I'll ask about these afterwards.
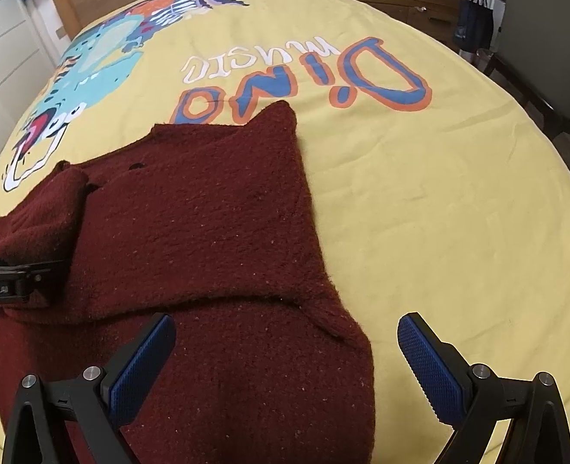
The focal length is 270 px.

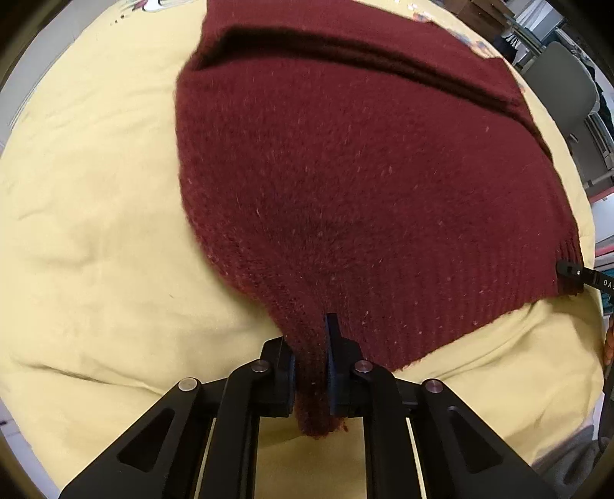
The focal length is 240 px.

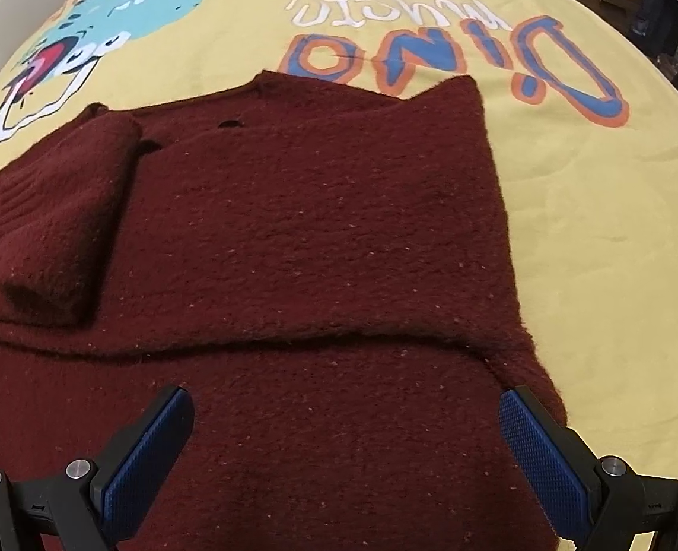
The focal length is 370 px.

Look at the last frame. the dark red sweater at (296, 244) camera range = 193 millimetres
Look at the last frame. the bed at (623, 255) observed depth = 192 millimetres
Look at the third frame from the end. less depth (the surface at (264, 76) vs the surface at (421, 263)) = The surface at (421, 263)
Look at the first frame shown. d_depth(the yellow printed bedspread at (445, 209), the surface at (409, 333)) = 109 millimetres
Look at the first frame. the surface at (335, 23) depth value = 457 millimetres
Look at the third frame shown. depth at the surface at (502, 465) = 143 millimetres
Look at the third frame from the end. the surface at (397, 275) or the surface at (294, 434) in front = The surface at (294, 434)
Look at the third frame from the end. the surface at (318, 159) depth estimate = 243 millimetres
